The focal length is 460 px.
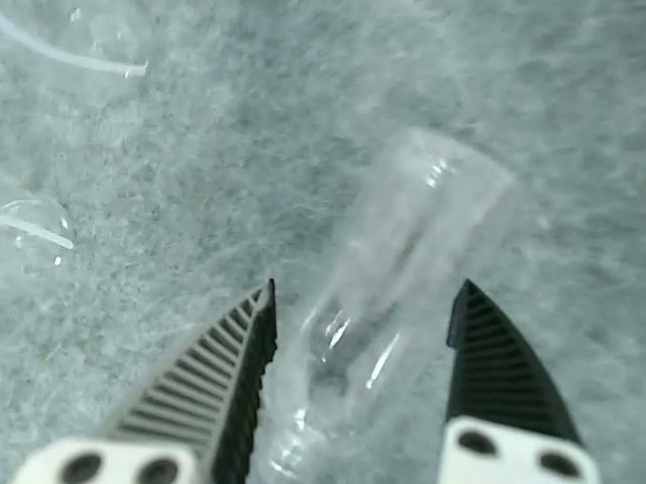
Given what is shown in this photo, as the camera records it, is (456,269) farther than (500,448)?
Yes

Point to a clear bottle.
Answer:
(404, 262)

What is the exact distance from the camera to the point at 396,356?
158 mm

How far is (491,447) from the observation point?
0.241 feet

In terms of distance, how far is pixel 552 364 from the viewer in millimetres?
155

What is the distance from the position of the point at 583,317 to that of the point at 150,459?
0.14 m

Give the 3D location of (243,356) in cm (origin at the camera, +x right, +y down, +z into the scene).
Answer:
(-1.5, 2.6, 10.0)

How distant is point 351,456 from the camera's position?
16.4cm

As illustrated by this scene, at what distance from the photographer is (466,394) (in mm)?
86

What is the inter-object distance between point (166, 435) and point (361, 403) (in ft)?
0.31

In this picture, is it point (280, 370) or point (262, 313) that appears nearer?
point (262, 313)

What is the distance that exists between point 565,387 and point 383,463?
6.7 cm

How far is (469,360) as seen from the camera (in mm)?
94

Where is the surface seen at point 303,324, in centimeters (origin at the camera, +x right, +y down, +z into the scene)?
(-0.4, 3.1, 16.3)

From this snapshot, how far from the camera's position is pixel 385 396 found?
16.0cm

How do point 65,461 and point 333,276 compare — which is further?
point 333,276

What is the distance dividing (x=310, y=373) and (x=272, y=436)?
0.03 m

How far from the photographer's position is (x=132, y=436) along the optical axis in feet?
0.26
